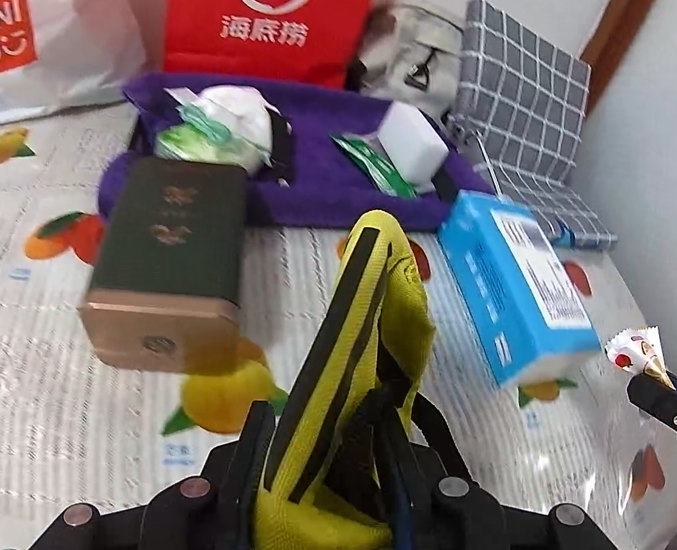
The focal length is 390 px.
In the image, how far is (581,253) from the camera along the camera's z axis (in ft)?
1.530

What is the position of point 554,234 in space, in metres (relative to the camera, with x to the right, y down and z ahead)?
(0.255, -0.053, 0.415)

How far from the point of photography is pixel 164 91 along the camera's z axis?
13.93 inches

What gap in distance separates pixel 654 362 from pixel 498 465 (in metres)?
0.126

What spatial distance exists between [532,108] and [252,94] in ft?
1.223

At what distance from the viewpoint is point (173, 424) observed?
0.189 meters

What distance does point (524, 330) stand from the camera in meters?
0.249

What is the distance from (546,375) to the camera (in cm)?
27.5

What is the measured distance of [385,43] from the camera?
1.490 ft

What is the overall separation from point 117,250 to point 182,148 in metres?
0.138

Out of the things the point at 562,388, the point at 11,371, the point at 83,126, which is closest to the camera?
the point at 11,371

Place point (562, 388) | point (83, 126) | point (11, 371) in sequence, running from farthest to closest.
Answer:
point (83, 126)
point (562, 388)
point (11, 371)

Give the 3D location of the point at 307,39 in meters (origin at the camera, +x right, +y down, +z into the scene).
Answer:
(-0.033, -0.278, 0.402)

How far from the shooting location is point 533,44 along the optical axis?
1.427 feet

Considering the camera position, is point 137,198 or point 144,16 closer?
point 137,198

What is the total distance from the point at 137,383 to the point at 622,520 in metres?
0.397

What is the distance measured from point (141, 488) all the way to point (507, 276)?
0.272 meters

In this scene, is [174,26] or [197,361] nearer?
[197,361]

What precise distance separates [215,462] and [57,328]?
187 millimetres

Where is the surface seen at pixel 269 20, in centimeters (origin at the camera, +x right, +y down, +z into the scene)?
(-7.3, -29.0, 37.3)

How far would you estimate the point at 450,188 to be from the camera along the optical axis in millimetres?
400

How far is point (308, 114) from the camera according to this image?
0.434 meters
